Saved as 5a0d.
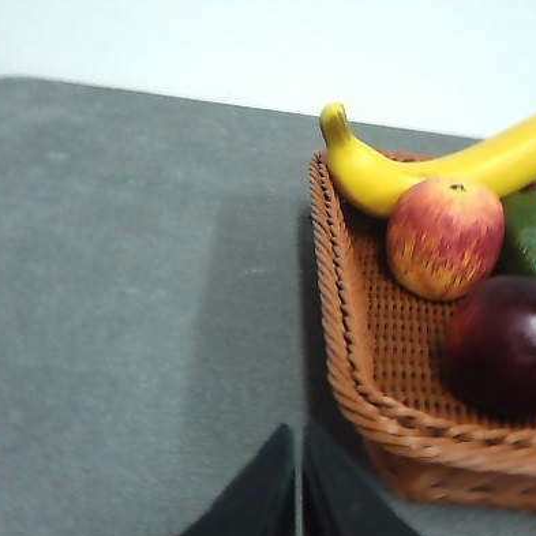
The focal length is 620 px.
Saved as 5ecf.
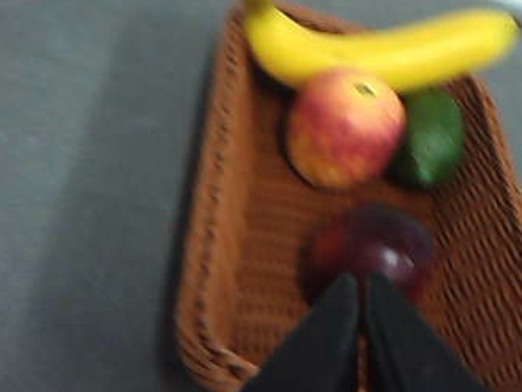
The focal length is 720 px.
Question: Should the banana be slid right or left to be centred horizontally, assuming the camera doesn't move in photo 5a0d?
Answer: Left

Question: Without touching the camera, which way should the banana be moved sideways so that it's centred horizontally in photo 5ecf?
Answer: Left

